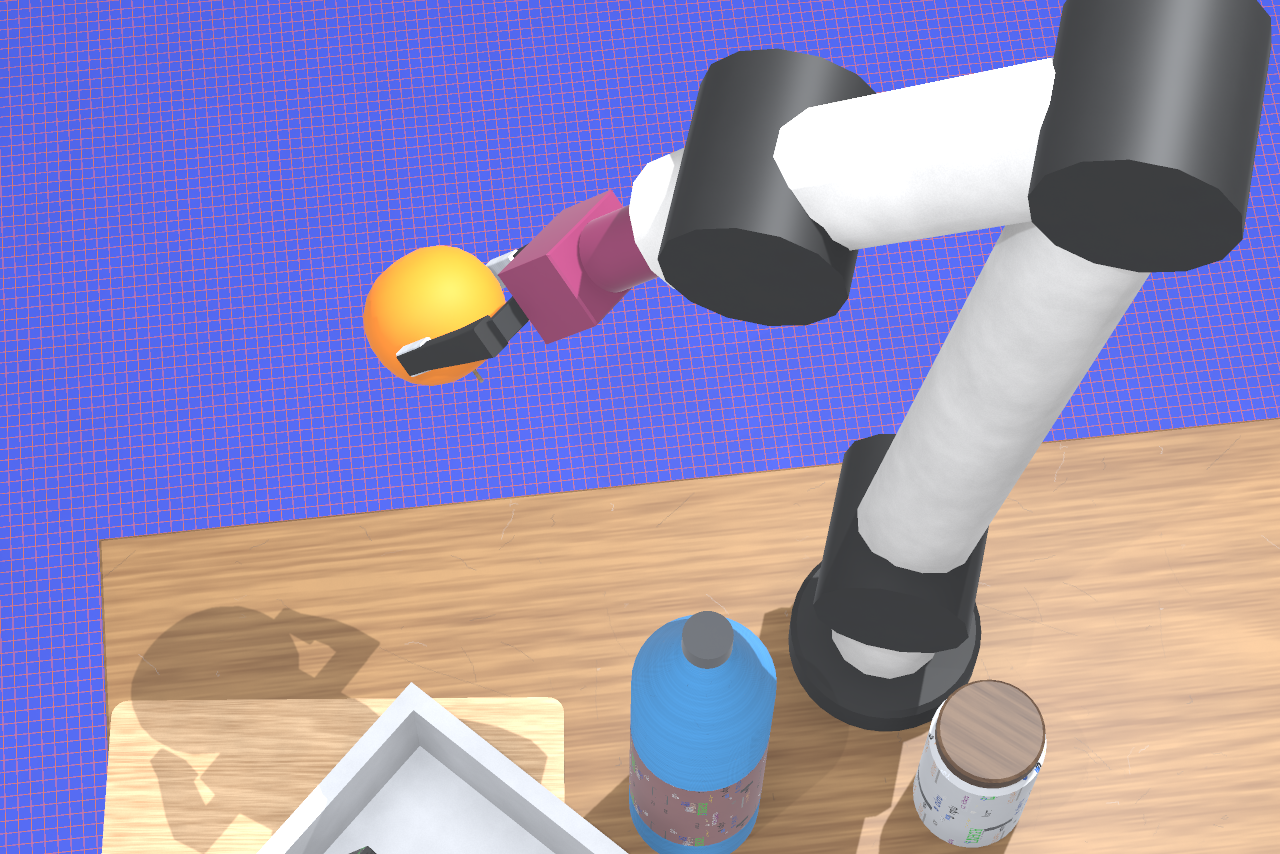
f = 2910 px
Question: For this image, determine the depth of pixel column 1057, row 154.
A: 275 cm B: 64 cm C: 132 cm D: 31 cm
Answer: C: 132 cm

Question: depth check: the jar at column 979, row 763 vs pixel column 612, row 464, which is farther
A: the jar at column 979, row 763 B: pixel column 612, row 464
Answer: B: pixel column 612, row 464

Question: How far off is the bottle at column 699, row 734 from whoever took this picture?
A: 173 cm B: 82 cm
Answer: A: 173 cm

